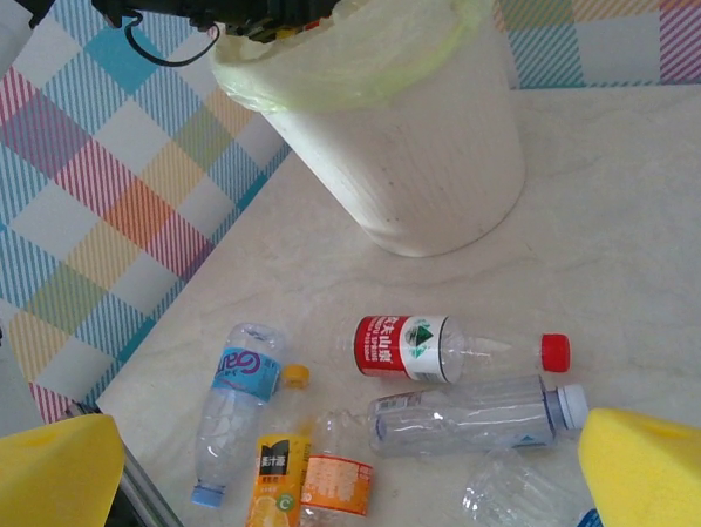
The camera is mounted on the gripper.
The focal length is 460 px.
**Question:** From the camera, how far is the spot at pixel column 460, row 479?
**Answer:** 399 millimetres.

**Question:** Please estimate how far the spot at pixel column 46, row 75 lies from the spot at pixel column 487, row 506.
**Answer:** 745 millimetres.

**Question:** Is the spot at pixel column 284, row 498 nearer the camera than the spot at pixel column 261, row 286 is? (Y/N)
**Answer:** Y.

**Question:** Estimate how far from the lens the spot at pixel column 367, row 323 is.
**Answer:** 466 millimetres.

**Question:** From this vantage point, how far off is the spot at pixel column 46, row 75?
**Answer:** 623 millimetres.

